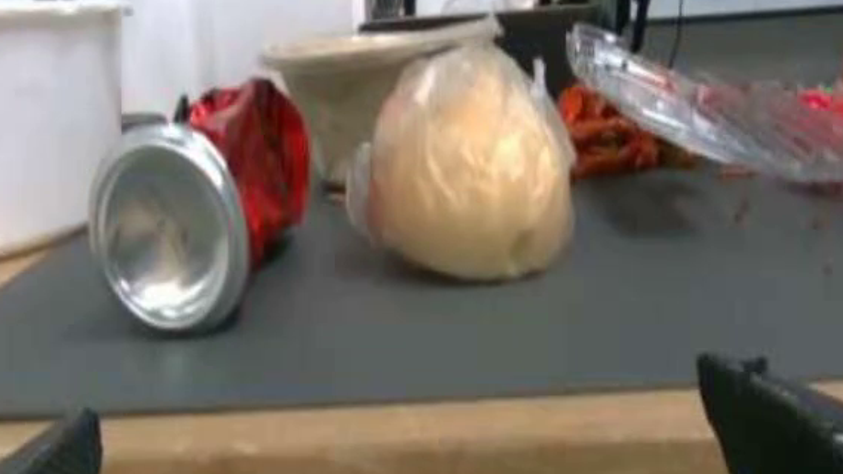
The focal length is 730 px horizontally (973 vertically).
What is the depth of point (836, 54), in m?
2.578
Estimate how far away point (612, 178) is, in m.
0.421
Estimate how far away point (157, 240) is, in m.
0.238
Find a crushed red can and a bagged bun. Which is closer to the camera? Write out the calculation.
Crushed red can: pixel (194, 200), depth ≈ 23.1 cm
Bagged bun: pixel (465, 185), depth ≈ 25.8 cm
Depths: 23.1 < 25.8
Closer: crushed red can
